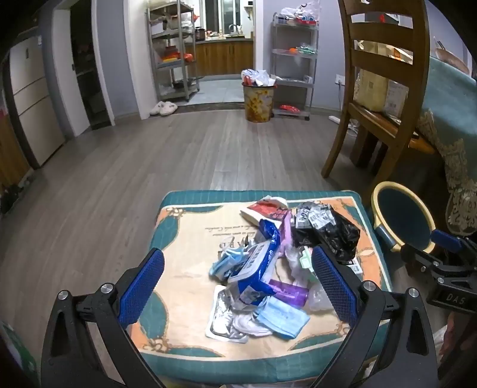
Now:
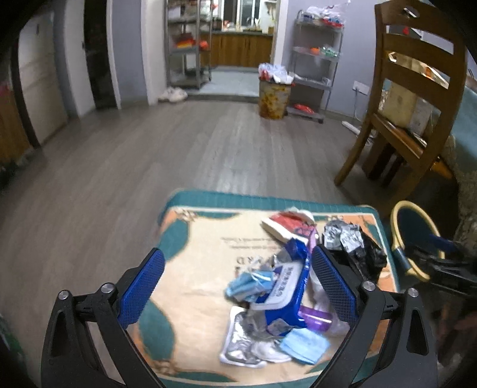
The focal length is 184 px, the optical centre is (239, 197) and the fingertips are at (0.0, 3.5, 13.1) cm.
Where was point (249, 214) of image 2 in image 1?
[229, 206]
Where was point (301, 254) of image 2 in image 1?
[270, 232]
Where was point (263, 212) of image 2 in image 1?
[243, 203]
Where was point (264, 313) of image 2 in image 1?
[237, 284]
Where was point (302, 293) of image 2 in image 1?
[269, 263]
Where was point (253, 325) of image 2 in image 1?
[230, 297]
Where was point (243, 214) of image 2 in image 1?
[224, 206]
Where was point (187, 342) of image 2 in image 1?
[177, 320]
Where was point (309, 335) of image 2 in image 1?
[285, 308]
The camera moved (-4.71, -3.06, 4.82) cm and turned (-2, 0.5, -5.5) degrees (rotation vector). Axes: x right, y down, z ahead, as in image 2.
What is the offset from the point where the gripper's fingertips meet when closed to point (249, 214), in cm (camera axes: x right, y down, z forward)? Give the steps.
In image 1: (229, 206)
Lens distortion: small
Corrected for the turn = (229, 206) rotated by (2, -0.5, 5.5) degrees = (227, 199)
Disparity in x = 227 − 249 = -22 px
Pixels from centre = 227 − 239 = -12 px
Depth = (focal length × move right − pixels from centre × move ahead) / disparity = (184 × (-4.71) − (-12) × 4.82) / (-22) = (-866.64 − (-57.84)) / (-22) = -808.8 / (-22) = 36.8 cm
Right of the camera = (x − centre x) × depth / focal length = (249 − 239) × 36.8 / 184 = 2.0 cm
Down from the camera = (y − centre y) × depth / focal length = (214 − 197) × 36.8 / 184 = 3.4 cm
From the fingertips = (right, down, depth) − fingertips = (2.0, 3.4, 36.8) − (0.0, 3.5, 13.1) = (2.0, -0.1, 23.7) cm
Between the fingers? no
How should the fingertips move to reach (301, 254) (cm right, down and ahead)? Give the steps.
In image 1: (270, 232)
Lens distortion: too large to triangulate
Depth by eye ≈ 24.8 cm
Right of the camera ≈ 9.1 cm
Down from the camera ≈ 8.3 cm
From the fingertips = (right, down, depth) − fingertips = (9.1, 8.3, 24.8) − (0.0, 3.5, 13.1) = (9.1, 4.8, 11.7) cm
Between the fingers? no
